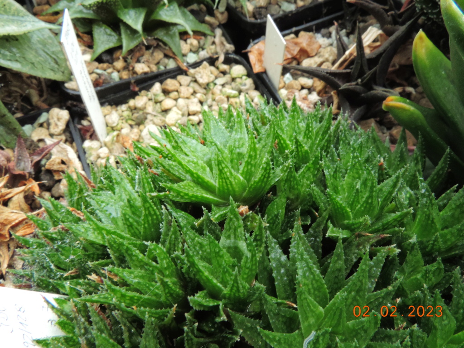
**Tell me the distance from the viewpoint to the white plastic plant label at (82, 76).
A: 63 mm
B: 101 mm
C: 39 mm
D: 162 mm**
D

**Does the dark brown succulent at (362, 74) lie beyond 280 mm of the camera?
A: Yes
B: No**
B

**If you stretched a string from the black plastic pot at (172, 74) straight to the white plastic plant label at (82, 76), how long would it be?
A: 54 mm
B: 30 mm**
A

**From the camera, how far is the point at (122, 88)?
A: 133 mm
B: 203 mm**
B

